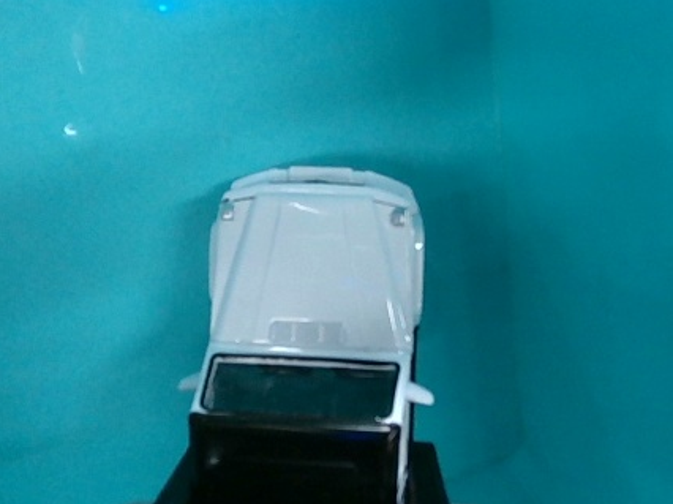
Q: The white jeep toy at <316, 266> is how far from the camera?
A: approx. 13.9 cm
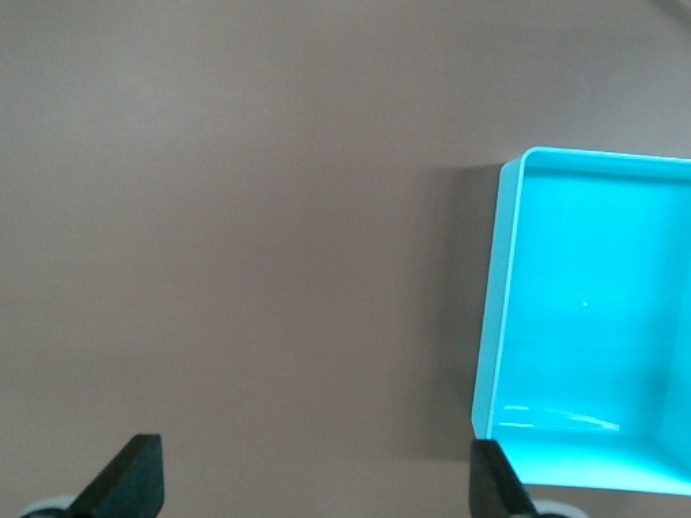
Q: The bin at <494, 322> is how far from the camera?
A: approx. 52.9 cm
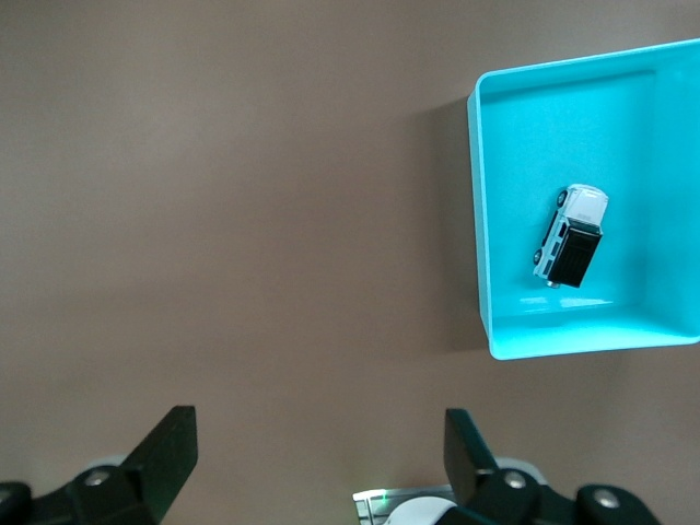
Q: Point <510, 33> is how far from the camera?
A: approx. 49.6 cm
